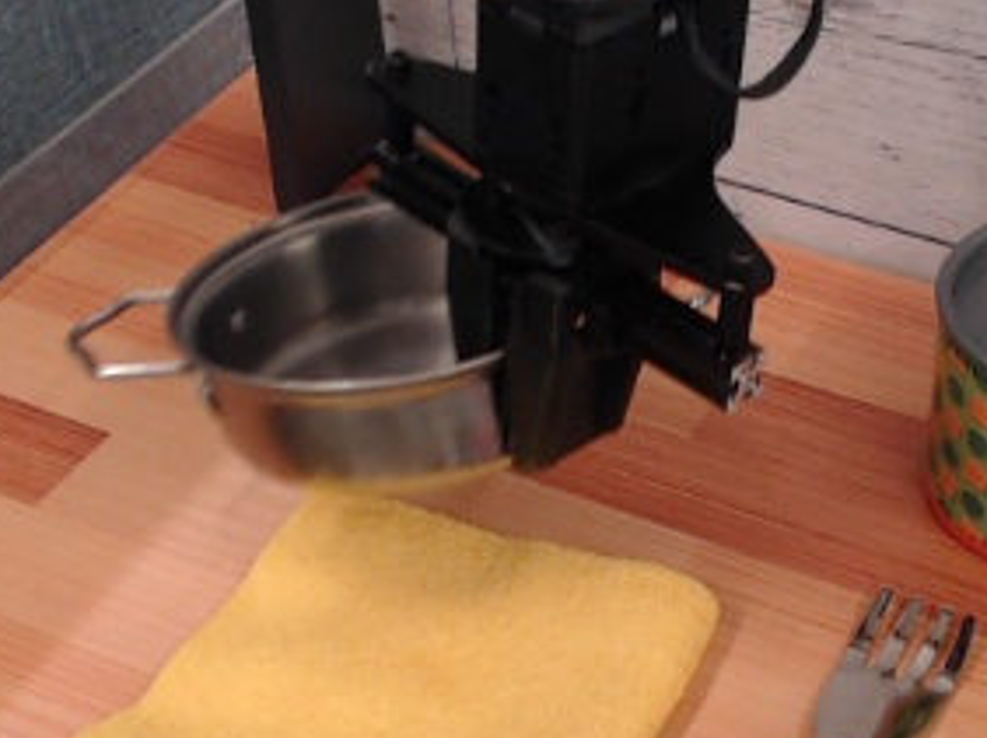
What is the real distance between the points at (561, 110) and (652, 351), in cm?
5.0
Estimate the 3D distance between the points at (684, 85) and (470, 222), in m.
0.050
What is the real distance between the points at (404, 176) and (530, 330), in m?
0.048
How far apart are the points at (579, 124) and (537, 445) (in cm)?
7.4
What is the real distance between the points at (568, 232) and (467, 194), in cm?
2.1
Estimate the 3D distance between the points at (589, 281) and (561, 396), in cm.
2.7
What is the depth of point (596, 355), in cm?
41.2
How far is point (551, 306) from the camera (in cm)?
40.4
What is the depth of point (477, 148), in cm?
40.2
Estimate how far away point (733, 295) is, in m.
0.386
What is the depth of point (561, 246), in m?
0.415
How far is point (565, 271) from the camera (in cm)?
40.2
